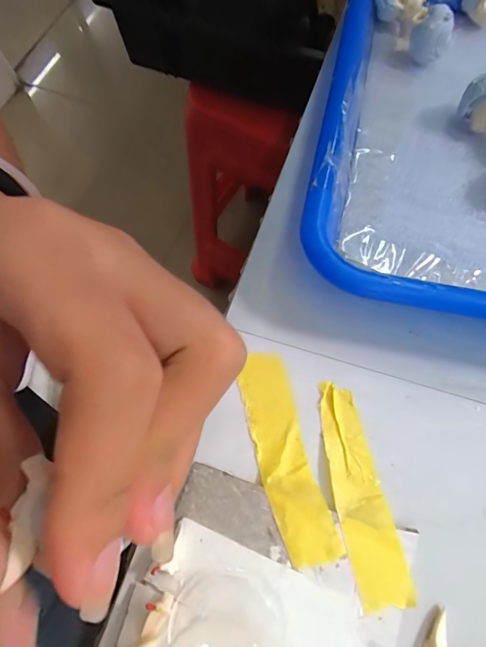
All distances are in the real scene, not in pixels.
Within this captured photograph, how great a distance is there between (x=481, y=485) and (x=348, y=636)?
78mm

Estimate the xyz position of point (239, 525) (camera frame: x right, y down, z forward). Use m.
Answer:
(-0.001, 0.076, 0.126)

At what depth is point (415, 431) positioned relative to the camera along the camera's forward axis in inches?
5.60

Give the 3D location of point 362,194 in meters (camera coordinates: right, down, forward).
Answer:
(0.060, -0.063, 0.178)

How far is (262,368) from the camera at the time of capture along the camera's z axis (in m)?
0.155

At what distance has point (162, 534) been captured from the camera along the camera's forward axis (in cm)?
8.0

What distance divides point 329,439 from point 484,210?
0.139 m

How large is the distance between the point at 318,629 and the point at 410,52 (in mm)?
288

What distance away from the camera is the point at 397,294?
138 mm

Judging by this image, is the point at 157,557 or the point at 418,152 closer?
the point at 157,557

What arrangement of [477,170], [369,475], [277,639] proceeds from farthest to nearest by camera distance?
[477,170] > [369,475] > [277,639]

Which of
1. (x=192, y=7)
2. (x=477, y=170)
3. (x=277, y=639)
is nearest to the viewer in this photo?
(x=277, y=639)

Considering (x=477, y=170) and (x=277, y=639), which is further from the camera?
(x=477, y=170)

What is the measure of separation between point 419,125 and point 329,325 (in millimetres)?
130

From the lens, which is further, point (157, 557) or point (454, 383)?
point (454, 383)

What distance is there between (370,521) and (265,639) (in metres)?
0.053

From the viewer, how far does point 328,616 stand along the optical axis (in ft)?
0.359

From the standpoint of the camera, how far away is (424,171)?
0.588 ft

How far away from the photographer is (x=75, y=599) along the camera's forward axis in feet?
0.209

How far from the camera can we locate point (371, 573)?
0.383 feet

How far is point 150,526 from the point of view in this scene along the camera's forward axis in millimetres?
79

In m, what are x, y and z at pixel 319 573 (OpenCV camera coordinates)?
(0.028, 0.091, 0.117)
